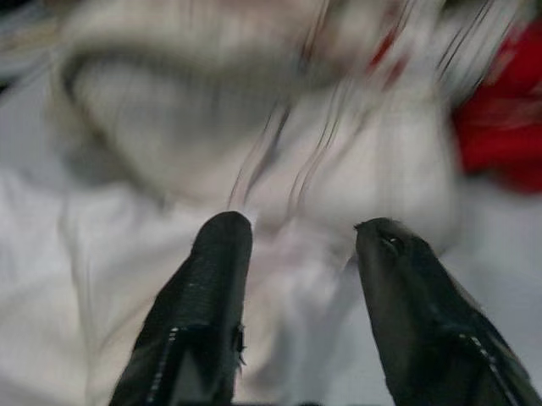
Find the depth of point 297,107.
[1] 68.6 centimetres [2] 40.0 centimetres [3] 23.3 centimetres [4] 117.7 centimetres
[3] 23.3 centimetres
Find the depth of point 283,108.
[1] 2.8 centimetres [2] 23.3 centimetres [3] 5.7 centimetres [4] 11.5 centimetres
[2] 23.3 centimetres
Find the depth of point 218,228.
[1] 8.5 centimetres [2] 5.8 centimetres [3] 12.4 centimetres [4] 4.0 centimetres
[1] 8.5 centimetres
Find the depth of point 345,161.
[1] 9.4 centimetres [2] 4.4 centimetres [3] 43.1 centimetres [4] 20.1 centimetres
[4] 20.1 centimetres
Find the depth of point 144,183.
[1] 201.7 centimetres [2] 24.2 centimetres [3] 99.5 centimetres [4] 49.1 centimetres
[2] 24.2 centimetres
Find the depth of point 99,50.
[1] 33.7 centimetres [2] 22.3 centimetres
[2] 22.3 centimetres
